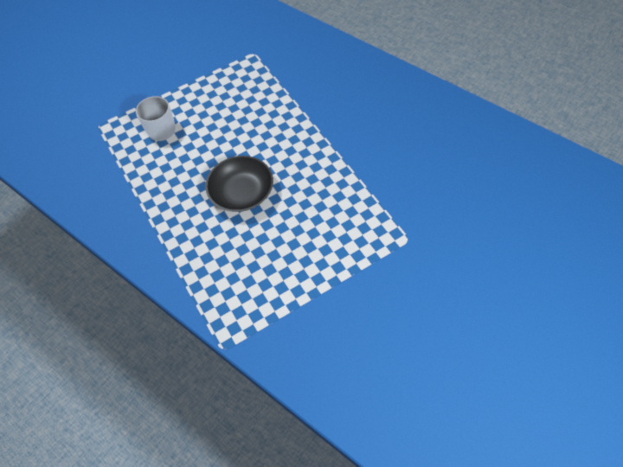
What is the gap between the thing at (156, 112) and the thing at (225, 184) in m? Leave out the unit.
0.107

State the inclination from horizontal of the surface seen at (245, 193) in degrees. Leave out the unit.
0

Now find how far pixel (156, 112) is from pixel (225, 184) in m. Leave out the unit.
0.177

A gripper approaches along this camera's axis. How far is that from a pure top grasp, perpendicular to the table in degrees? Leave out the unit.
30

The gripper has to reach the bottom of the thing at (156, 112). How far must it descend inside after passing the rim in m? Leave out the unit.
0.043

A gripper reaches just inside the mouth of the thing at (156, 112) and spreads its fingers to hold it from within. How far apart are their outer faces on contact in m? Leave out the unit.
0.047

